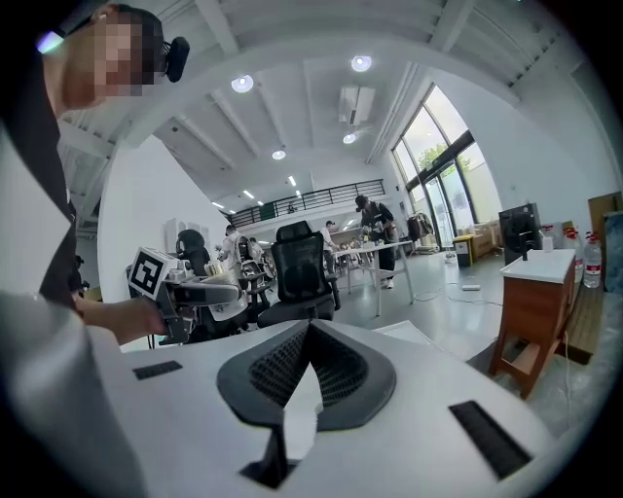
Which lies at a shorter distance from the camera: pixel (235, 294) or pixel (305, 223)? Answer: pixel (235, 294)
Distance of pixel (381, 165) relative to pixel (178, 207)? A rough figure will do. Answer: around 25 feet
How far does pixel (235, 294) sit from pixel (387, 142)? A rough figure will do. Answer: around 24 feet
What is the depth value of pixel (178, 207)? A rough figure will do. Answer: around 7 feet
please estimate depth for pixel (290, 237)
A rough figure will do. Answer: around 5 feet
